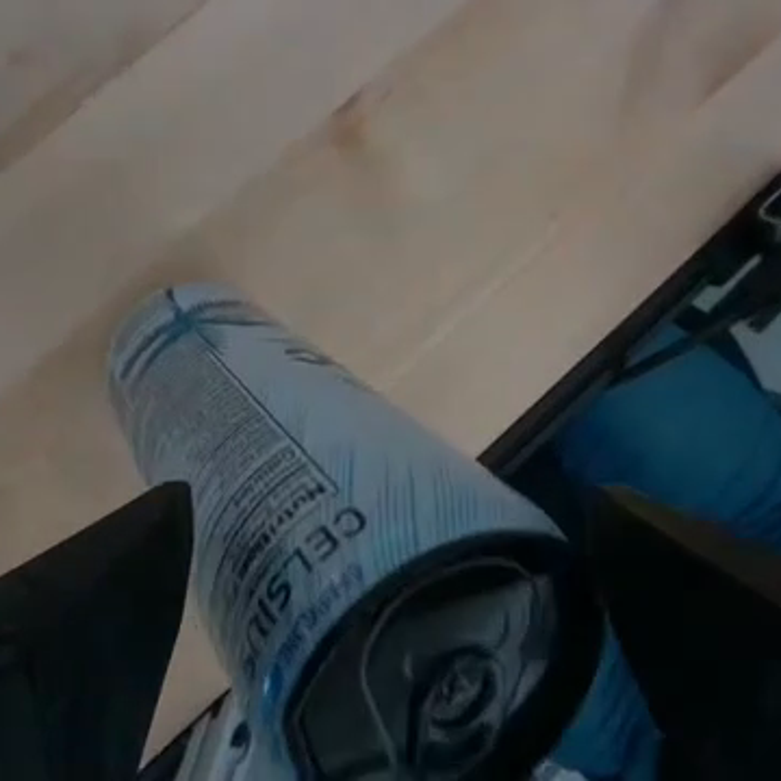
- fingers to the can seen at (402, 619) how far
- 15 mm
